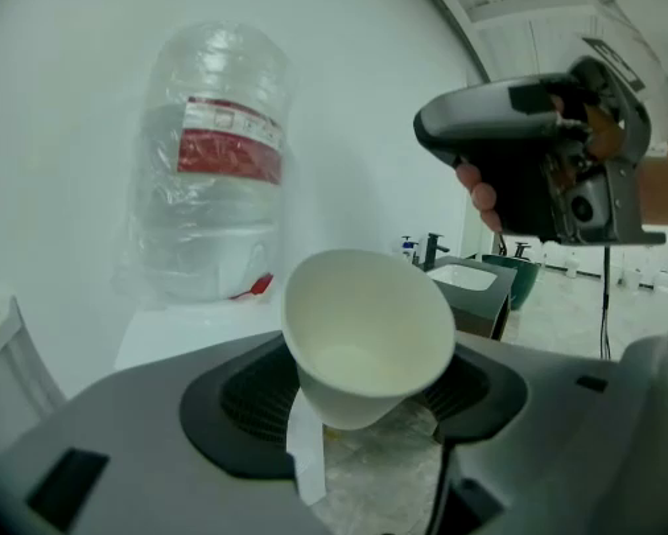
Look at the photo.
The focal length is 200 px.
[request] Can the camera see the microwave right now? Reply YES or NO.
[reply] NO
[request] For this image, determine the depth of the white paper cup. In inches, please. Reply in plain English.
[reply] In camera coordinates, the white paper cup has a depth of 3.9 in.
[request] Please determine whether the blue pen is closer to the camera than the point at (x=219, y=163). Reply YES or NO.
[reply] I can't see the blue pen here.
